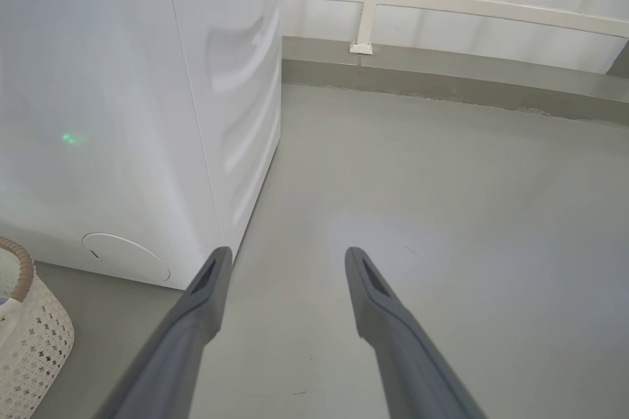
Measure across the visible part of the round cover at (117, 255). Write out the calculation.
True span ≈ 10.6 cm
Edges: (82, 244), (170, 273)
Apparent span = sqrt((170 - 82)^2 + (273 - 244)^2) = 93 px
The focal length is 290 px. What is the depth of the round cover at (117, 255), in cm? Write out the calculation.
Depth = focal length * true span / apparent span = 290 * 10.6 / 93 = 33.1 cm
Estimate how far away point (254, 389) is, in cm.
30.9
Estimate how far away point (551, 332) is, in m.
0.349
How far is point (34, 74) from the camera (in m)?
0.172
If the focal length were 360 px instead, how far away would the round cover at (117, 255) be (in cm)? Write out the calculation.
Depth = focal length * true span / apparent span = 360 * 10.6 / 93 = 41.0 cm
